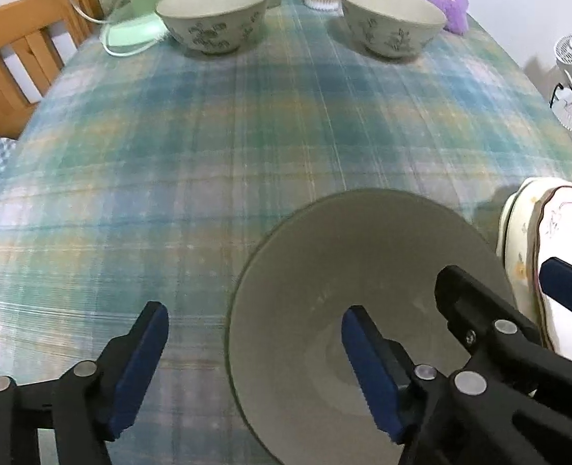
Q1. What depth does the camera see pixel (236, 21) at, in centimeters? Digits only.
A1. 25.0

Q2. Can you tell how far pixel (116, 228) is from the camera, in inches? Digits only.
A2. 8.2

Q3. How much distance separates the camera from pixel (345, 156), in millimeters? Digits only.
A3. 243

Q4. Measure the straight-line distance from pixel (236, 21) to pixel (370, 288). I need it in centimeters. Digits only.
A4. 26.5

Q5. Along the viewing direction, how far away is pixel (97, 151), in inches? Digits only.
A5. 9.5

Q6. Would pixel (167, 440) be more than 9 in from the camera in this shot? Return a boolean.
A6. False

